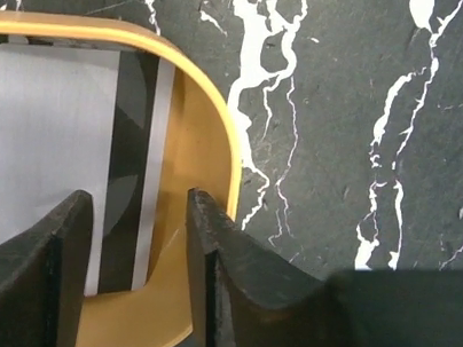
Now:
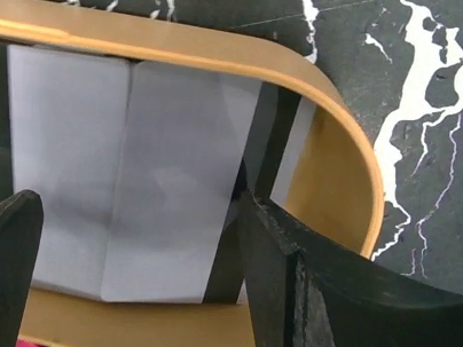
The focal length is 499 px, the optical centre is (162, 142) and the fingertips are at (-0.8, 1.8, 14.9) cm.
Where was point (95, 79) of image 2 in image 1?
out of view
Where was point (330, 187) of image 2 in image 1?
[195, 157]
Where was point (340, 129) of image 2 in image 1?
[199, 92]
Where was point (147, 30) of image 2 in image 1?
out of view
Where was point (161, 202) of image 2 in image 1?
[39, 188]
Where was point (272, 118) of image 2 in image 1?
[133, 92]
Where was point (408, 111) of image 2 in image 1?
[248, 79]
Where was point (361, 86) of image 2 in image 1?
[204, 59]
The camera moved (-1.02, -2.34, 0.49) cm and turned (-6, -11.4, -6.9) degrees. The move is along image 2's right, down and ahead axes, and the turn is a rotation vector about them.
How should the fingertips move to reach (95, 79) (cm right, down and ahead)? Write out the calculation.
Match in image 1: out of view, so can't triangulate
Depth by eye ≈ 13.9 cm
Right of the camera = (x − centre x) × depth / focal length = (95 − 162) × 13.9 / 499 = -1.9 cm
Down from the camera = (y − centre y) × depth / focal length = (79 − 142) × 13.9 / 499 = -1.8 cm
Offset = (right, down, depth) − fingertips = (-1.9, -1.8, 13.9) − (-0.8, 1.8, 14.9) = (-1.1, -3.6, -1.0) cm
If I closed now, would that point be between the fingertips? no
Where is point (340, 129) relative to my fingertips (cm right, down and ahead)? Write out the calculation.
Match in image 1: (199, 92)
Lens distortion: small
With the camera's turn undone = (199, 92) rotated by (6, 11.4, 6.9) degrees = (312, 47)
Shift in y = 47 − 129 = -82 px
Pixels from centre = 47 − 142 = -95 px
Depth = (focal length × move down − pixels from centre × move ahead) / shift = (499 × (-2.34) − (-95) × 0.49) / (-82) = (-1167.66 − (-46.55)) / (-82) = -1121.11 / (-82) = 13.7 cm
Right of the camera = (x − centre x) × depth / focal length = (340 − 162) × 13.7 / 499 = 4.9 cm
Down from the camera = (y − centre y) × depth / focal length = (129 − 142) × 13.7 / 499 = -0.4 cm
Offset = (right, down, depth) − fingertips = (4.9, -0.4, 13.7) − (-0.8, 1.8, 14.9) = (5.7, -2.2, -1.2) cm
If I closed now, would that point be between the fingertips? no
